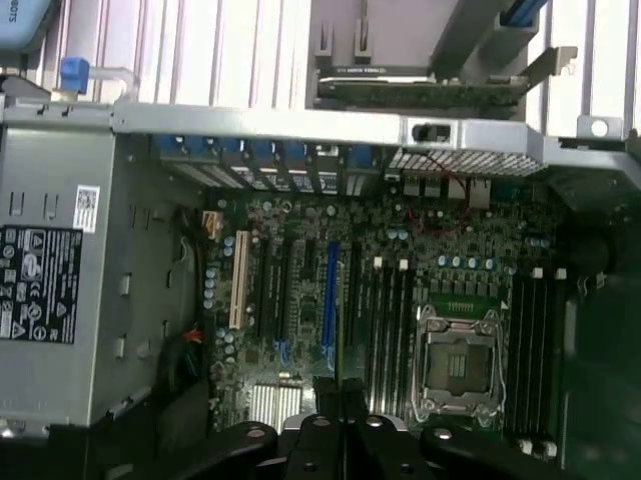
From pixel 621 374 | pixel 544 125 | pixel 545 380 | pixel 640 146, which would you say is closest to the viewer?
pixel 640 146

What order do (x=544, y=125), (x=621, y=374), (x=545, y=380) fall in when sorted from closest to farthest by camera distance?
(x=621, y=374), (x=545, y=380), (x=544, y=125)

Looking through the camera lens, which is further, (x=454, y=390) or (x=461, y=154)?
(x=454, y=390)

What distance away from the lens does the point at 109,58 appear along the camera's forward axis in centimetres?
39.0

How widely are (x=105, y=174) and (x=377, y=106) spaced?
0.226m

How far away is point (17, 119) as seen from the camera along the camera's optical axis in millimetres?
217

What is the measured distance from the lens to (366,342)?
13.81 inches

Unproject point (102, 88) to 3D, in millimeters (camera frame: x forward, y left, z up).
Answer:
(388, 216, 156)

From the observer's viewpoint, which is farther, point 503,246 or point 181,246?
point 503,246

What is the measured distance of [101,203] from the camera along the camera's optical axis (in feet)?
0.715

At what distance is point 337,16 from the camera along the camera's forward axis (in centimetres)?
37.4

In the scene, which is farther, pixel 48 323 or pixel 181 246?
pixel 181 246

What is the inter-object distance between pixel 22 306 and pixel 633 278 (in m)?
0.385

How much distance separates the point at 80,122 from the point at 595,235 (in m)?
0.366

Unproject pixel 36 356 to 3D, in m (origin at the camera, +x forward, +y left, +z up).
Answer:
(0.216, 0.157, -0.062)

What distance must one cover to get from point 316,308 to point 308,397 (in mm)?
79

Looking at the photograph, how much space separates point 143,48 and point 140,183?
0.221 metres

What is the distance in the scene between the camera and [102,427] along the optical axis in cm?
22.2

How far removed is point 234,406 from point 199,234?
162 mm

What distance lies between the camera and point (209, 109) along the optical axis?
21.1 cm

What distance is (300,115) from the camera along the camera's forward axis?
209 mm

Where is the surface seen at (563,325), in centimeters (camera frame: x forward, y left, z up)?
(34.4, -21.5, -7.1)

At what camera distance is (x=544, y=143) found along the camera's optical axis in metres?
0.218
